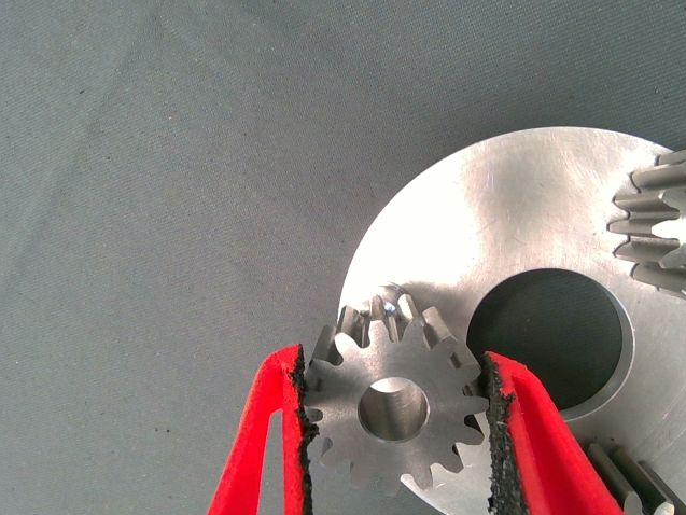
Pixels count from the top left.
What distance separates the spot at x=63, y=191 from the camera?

0.162 meters

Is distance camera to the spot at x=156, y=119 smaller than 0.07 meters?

no

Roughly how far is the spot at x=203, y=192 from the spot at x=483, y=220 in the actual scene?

0.097 meters

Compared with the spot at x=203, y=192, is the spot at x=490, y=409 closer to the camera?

yes

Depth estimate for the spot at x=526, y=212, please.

0.127 meters

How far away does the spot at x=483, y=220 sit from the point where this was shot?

0.129 meters

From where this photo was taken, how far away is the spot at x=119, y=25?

0.151 meters

